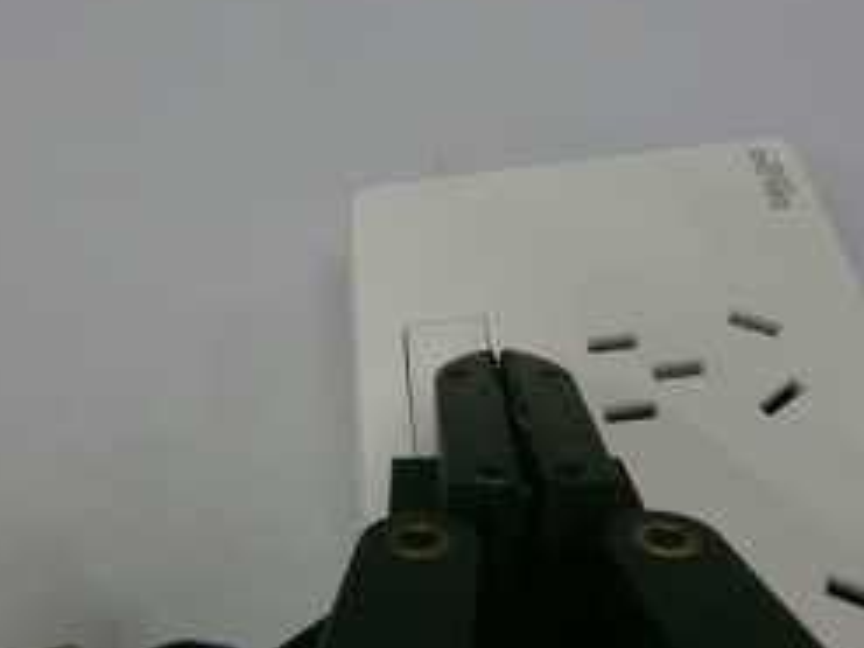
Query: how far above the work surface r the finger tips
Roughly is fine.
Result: 3 cm
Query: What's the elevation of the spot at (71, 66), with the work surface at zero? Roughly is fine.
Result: 0 cm
